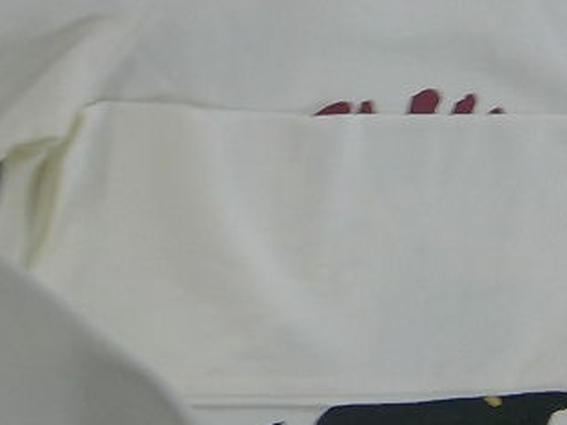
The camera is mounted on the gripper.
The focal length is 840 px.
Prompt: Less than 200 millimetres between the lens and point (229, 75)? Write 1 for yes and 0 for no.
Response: 0

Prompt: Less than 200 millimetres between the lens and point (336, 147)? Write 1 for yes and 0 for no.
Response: 0

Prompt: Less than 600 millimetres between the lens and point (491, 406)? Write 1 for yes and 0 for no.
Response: 1

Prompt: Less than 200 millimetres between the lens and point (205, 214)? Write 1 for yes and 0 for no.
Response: 0

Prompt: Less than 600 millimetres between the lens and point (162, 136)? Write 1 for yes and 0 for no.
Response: 1

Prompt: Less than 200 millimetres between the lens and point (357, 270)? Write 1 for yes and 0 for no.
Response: 0

